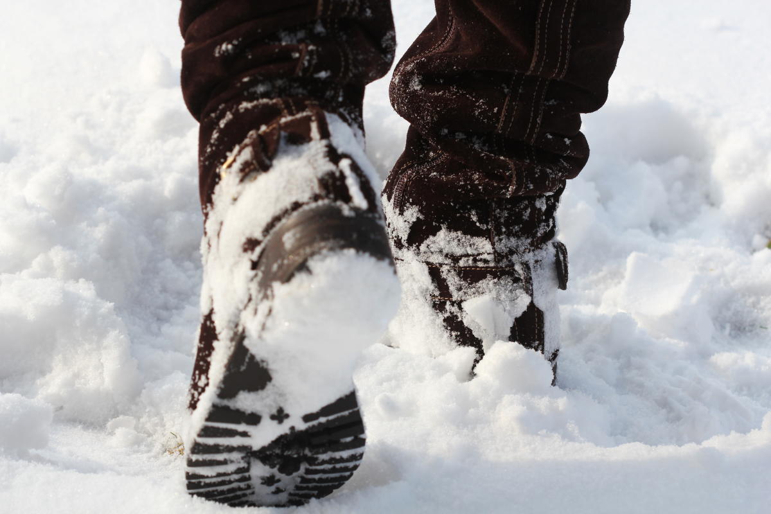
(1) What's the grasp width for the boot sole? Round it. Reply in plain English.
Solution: Approximately 3 inches.
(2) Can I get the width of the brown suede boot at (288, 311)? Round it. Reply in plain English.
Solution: About 4 inches.
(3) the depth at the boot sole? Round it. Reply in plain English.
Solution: Looks like 24 inches.
